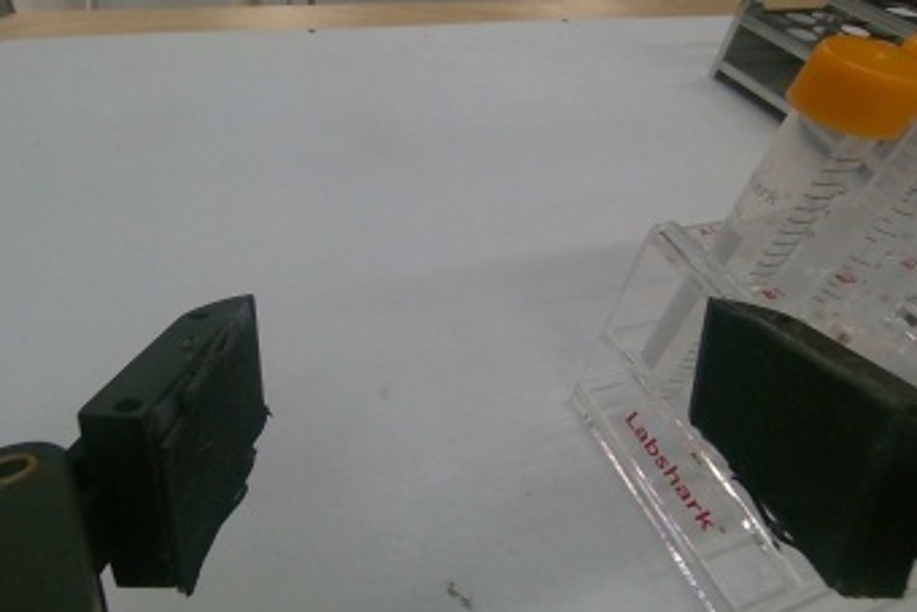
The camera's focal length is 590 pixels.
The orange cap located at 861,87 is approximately 20 millimetres in width.
